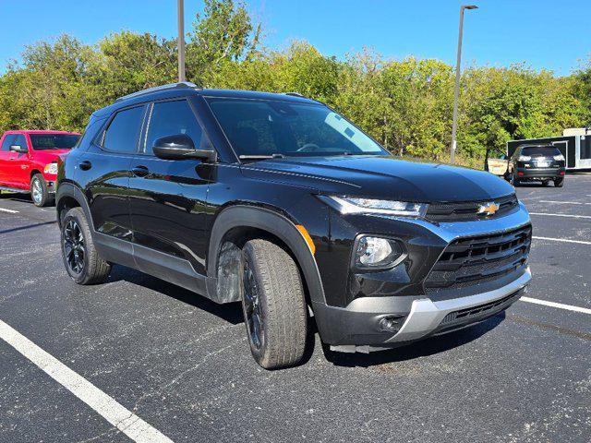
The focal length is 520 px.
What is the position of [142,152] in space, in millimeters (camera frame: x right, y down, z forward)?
(-1204, -542, 4113)

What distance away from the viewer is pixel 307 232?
8.84ft

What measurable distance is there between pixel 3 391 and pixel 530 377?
120 inches

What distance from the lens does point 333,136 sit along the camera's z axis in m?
4.09

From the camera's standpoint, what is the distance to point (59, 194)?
5.30m

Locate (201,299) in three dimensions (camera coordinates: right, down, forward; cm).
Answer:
(-84, 70, 465)

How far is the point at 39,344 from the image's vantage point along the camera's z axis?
3648mm

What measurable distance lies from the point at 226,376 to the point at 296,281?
751 millimetres

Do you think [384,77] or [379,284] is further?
[384,77]

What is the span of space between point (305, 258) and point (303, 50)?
46324mm

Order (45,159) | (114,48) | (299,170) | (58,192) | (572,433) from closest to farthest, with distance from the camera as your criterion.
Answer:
(572,433)
(299,170)
(58,192)
(45,159)
(114,48)

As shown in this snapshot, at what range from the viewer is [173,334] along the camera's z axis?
382 centimetres

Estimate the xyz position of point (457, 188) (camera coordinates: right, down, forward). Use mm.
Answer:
(872, -176, 2809)

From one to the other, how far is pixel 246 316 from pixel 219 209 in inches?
27.4

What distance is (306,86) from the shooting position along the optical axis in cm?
2261

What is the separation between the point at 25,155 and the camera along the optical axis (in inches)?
488

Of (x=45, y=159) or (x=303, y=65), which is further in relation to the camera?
(x=303, y=65)

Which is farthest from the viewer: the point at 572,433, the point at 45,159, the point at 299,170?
the point at 45,159

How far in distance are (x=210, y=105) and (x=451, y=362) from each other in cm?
237

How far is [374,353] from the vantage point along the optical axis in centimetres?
350

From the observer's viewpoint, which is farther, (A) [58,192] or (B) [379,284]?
(A) [58,192]

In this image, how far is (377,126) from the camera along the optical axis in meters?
23.1

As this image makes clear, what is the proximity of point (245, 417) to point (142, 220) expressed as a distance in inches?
74.4
